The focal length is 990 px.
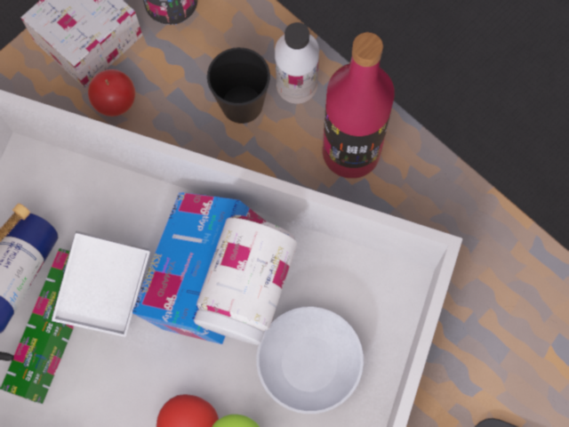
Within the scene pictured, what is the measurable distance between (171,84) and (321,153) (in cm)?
22.2

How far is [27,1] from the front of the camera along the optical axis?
2230 millimetres

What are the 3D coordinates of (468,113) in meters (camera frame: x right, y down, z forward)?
(0.400, -0.217, 2.140)

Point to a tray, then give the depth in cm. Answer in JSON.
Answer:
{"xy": [100, 284], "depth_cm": 117.2}

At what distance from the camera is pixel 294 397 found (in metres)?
1.18

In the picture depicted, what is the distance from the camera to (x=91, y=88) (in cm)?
126.2

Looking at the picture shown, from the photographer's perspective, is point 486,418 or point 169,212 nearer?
point 486,418

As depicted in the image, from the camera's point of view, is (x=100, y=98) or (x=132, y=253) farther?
(x=100, y=98)

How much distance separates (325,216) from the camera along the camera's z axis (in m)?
1.18

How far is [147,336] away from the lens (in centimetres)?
121.2

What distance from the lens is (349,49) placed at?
2187mm

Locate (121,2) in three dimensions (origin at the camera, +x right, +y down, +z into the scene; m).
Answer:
(-0.210, -0.272, 1.271)

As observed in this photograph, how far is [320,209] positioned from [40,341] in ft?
1.20

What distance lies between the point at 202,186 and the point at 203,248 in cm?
11.1

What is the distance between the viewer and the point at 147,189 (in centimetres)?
126.7

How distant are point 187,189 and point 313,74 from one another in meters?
0.22

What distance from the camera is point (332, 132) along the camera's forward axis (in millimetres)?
1156
